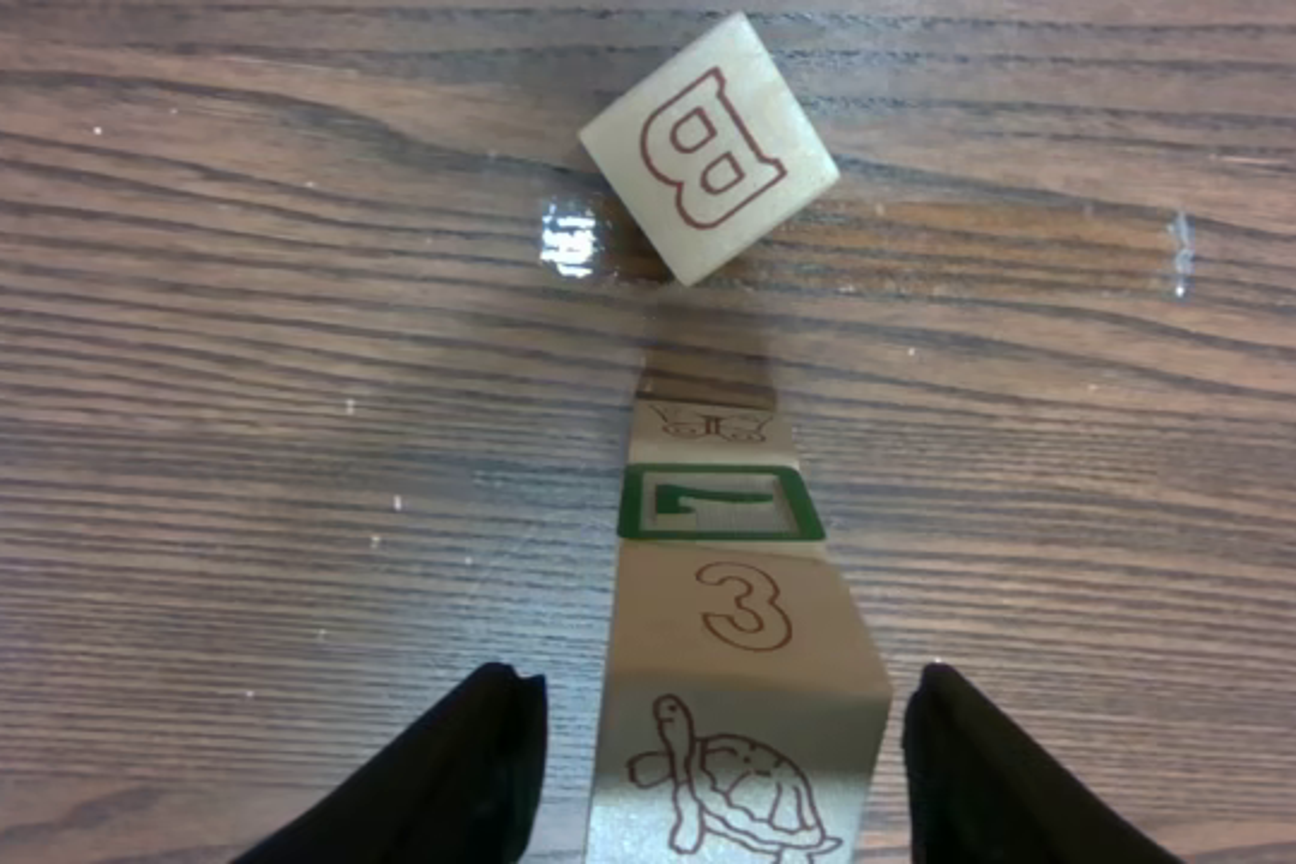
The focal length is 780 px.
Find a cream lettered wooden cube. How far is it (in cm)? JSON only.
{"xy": [704, 145], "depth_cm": 11.8}
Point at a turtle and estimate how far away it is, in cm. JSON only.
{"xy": [740, 790], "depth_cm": 8.3}
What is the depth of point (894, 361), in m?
0.163
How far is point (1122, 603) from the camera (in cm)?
18.4
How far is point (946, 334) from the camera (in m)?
0.161
